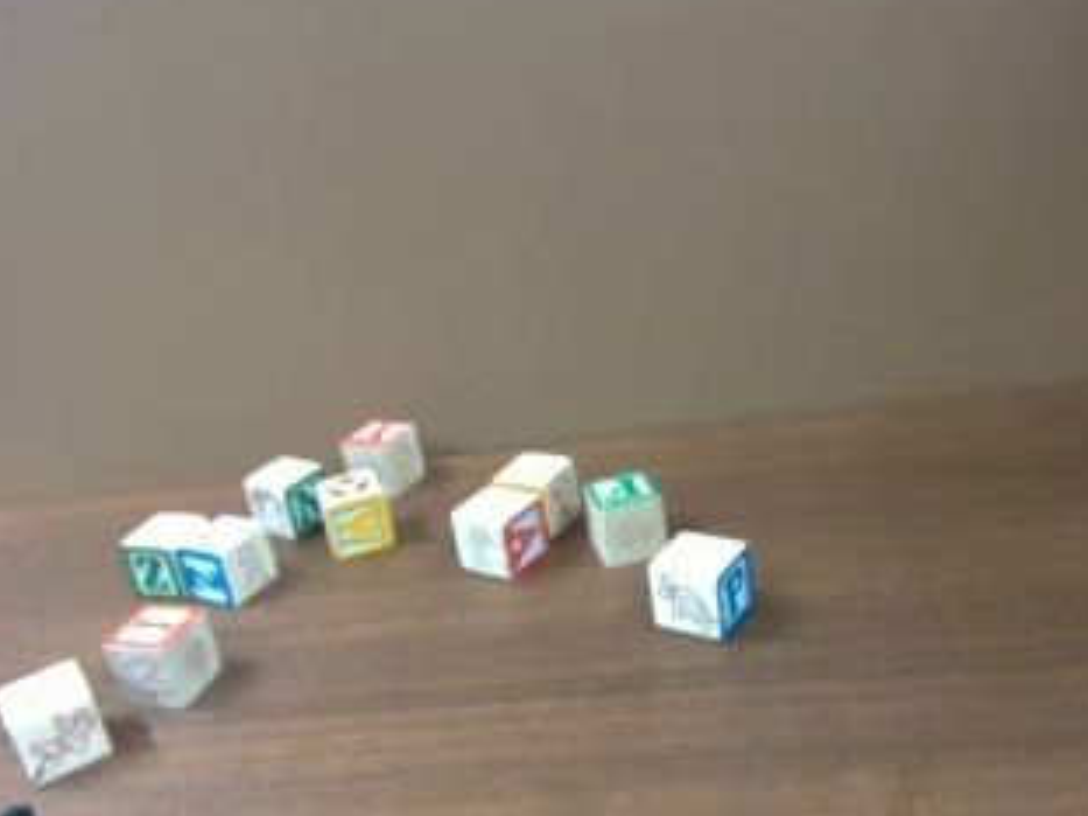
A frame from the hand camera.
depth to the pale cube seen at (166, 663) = 449 millimetres
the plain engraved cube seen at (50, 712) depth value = 416 millimetres
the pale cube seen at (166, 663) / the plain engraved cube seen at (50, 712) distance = 47 millimetres
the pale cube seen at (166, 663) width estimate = 43 millimetres
